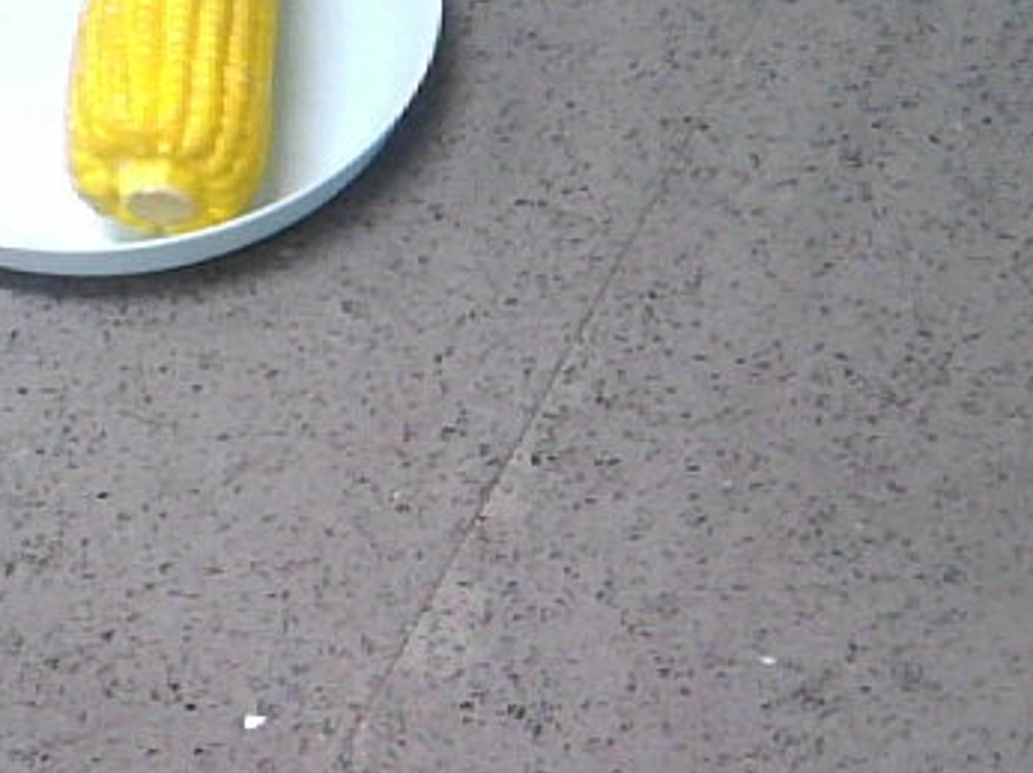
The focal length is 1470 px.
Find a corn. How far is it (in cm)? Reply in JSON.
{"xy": [171, 79], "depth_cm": 35.4}
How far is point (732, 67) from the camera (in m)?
0.42
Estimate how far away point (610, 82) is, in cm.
41.7
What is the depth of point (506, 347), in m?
0.37
